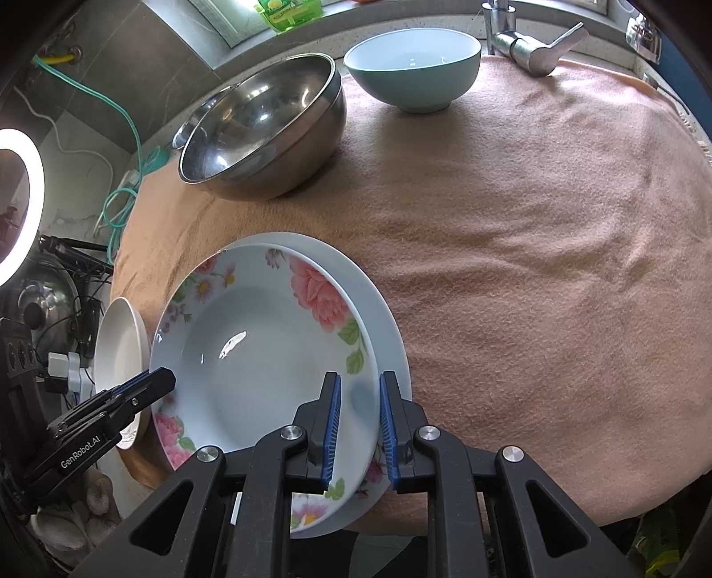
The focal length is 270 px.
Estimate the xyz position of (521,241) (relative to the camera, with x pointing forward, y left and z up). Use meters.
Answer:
(0.142, -0.099, 0.041)

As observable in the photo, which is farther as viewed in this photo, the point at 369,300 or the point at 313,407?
the point at 369,300

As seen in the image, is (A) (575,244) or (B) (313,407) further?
(A) (575,244)

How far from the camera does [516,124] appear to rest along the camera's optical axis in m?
0.154

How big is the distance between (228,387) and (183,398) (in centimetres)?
4.2

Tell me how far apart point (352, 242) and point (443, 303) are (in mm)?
70

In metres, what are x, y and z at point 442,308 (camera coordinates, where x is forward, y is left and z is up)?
(0.150, -0.048, 0.000)

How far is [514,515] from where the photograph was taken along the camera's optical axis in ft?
0.140

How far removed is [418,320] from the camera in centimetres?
15.3

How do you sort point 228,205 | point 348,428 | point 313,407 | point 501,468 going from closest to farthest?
1. point 501,468
2. point 313,407
3. point 348,428
4. point 228,205

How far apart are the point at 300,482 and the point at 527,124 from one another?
0.863ft

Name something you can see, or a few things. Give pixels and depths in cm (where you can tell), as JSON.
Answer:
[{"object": "faucet", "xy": [534, 48]}, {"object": "steel bowl", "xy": [266, 124], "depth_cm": 19.3}, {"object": "floral deep plate", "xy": [258, 355], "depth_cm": 17.0}, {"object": "teal bowl", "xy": [413, 66]}, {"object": "plain white plate", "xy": [382, 320], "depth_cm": 13.2}]

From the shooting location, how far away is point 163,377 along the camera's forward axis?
0.157 metres

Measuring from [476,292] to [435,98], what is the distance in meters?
0.145

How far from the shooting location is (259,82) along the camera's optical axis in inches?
6.94

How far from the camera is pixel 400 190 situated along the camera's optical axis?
172 millimetres

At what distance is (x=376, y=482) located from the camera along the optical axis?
114 millimetres

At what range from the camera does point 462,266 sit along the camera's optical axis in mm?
150
